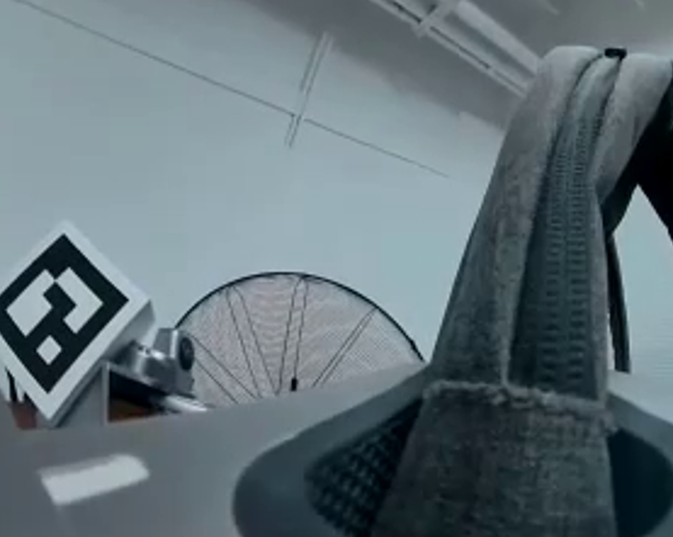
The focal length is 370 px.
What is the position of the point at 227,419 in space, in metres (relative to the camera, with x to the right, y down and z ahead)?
(-0.026, 0.034, 0.091)

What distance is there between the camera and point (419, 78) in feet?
6.058

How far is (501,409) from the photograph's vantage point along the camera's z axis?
0.075m

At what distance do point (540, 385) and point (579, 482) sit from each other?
2.2cm

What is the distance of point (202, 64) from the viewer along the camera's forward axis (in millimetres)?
1429

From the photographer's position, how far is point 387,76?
176.9cm

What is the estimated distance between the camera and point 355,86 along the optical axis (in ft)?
5.581

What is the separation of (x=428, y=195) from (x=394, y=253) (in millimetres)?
365

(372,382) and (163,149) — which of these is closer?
(372,382)

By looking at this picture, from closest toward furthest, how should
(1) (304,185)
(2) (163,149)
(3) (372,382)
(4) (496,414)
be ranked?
(4) (496,414), (3) (372,382), (2) (163,149), (1) (304,185)

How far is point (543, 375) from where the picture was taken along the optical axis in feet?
0.245

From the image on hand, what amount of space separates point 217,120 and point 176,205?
36.0 centimetres

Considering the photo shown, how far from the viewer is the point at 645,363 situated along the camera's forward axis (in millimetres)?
1155

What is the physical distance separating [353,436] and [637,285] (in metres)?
1.664

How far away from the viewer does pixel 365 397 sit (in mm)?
96

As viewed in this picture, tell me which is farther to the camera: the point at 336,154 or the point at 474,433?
the point at 336,154

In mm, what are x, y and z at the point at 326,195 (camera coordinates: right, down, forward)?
(-49, -307, 1630)
